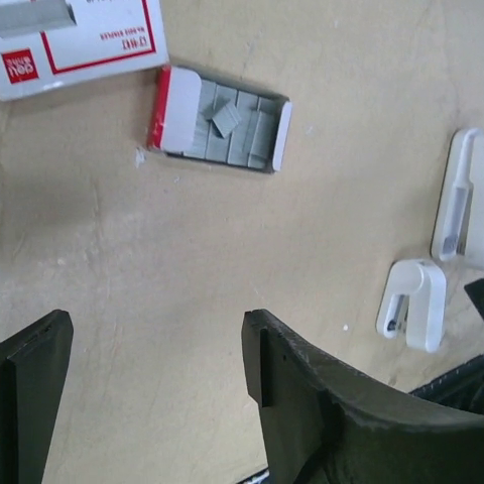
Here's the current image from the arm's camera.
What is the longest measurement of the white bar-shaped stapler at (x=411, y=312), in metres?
0.063 metres.

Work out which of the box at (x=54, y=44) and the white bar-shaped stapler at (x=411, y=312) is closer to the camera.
The box.

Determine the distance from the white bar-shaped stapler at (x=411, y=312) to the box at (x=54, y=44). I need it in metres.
0.296 metres.

